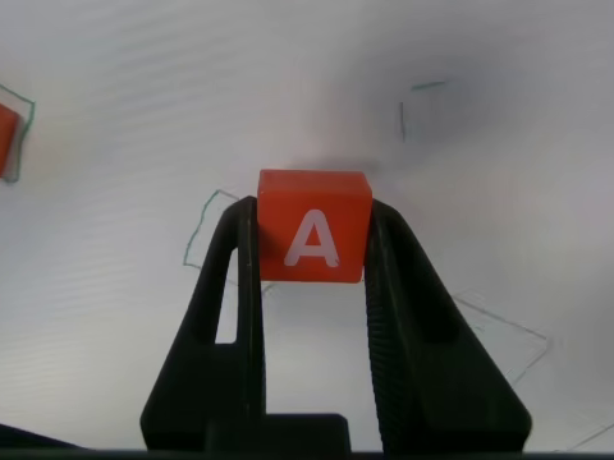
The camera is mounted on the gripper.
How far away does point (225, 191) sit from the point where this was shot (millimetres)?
154 mm.

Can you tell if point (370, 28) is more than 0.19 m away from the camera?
No.

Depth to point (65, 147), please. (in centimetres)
14.5 cm.

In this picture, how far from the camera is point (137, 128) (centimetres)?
14.1 cm.

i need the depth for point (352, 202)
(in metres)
0.107 m.

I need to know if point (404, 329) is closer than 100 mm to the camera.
Yes.

